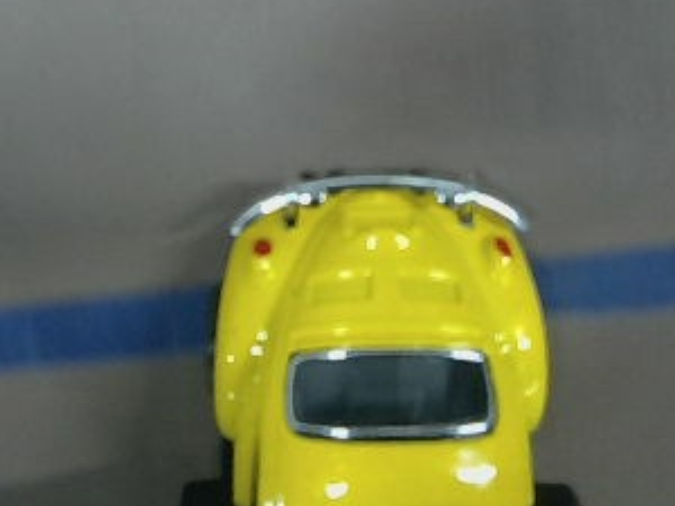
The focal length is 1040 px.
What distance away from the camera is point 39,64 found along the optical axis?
0.153 meters

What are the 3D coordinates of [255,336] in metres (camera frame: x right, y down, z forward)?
(-0.011, 0.011, 0.141)

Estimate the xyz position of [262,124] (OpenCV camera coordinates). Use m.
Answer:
(-0.011, -0.019, 0.156)

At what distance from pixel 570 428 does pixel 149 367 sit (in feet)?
0.224

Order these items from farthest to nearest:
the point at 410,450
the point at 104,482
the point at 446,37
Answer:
1. the point at 104,482
2. the point at 446,37
3. the point at 410,450

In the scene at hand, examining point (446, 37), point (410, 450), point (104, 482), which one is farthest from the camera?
point (104, 482)

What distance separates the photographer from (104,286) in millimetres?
164

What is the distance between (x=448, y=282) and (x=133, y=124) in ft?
0.176

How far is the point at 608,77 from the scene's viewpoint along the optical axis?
155 mm

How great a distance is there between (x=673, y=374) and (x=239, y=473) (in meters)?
0.073

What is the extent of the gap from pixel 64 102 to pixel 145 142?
14mm

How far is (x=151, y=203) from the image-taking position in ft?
0.524

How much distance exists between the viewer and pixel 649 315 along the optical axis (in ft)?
0.545

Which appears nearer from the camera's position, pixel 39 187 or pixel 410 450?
pixel 410 450

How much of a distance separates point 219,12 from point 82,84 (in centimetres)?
2.4

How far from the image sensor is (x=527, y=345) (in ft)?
0.466

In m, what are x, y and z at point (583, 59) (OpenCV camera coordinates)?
(0.036, -0.029, 0.154)

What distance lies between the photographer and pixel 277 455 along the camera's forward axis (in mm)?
130

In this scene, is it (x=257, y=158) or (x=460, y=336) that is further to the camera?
(x=257, y=158)

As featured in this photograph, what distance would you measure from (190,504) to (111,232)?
0.146ft

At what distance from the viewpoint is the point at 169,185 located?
15.9 centimetres

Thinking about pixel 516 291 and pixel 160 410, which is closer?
pixel 516 291

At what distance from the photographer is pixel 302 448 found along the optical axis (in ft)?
0.425
